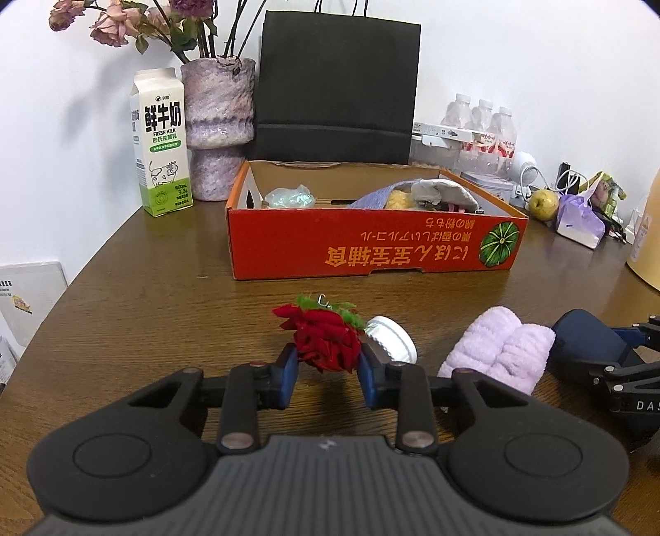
- I'd like the distance from the camera to the red fabric flower @ <325, 342>. In millimeters, please. Reply in plain English.
- From the look of it, the red fabric flower @ <325, 342> is 136 millimetres from the camera.
- How far from the camera would you say the white cap @ <392, 340> is? In millimeters, please. Reply in plain English.
- The camera is separated from the white cap @ <392, 340> by 168 millimetres.
- What distance separates the black paper bag @ <334, 91> from the camera? In millimeters, please. Reply in plain English.
- The black paper bag @ <334, 91> is at a depth of 416 millimetres.
- How far is the black paper bag @ <334, 91> to the red fabric flower @ <325, 342>? In millimeters, please. Reply in plain English.
- Measured in 3D, the distance from the black paper bag @ <334, 91> to the red fabric flower @ <325, 342> is 422 millimetres.
